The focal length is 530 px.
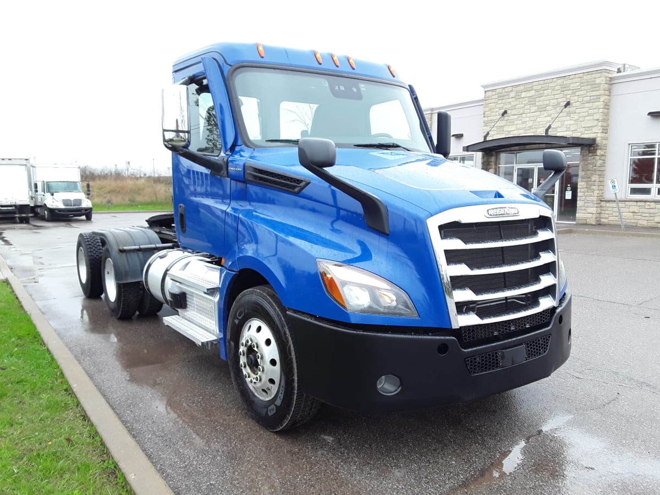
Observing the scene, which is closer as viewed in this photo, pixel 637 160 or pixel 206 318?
pixel 206 318

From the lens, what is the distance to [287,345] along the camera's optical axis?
331 cm

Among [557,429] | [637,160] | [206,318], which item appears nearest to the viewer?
[557,429]

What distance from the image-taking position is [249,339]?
12.0 feet

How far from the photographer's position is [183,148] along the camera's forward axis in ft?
15.1

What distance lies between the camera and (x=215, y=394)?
14.3 ft

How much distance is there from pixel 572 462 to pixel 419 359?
1284 mm

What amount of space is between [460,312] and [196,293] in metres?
2.48

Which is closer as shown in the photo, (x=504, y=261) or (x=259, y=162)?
(x=504, y=261)

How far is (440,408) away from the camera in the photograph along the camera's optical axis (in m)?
4.09

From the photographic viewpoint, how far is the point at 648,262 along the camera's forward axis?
1147 centimetres

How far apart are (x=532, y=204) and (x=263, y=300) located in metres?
1.87

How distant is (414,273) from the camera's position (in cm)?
298

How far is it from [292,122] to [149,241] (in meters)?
3.12

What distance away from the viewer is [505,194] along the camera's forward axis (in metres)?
3.40

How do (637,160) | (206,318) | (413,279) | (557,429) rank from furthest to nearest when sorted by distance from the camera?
(637,160)
(206,318)
(557,429)
(413,279)

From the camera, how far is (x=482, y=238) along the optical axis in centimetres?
316

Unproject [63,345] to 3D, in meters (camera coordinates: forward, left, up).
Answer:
(5.37, 2.70, -0.99)

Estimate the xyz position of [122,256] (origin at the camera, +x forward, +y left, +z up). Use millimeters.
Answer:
(6422, 2517, -110)

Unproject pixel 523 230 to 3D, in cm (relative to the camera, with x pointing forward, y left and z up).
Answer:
(338, -124, 11)

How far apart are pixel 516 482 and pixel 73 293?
7.48m

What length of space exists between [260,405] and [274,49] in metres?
2.93

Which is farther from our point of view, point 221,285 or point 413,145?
point 413,145
